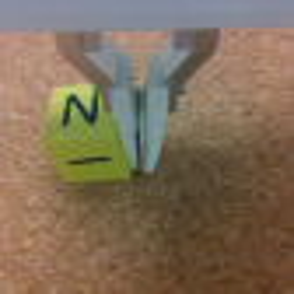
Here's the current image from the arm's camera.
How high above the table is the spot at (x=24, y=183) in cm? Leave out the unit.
0.0
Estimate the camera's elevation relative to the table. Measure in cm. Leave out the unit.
15.3
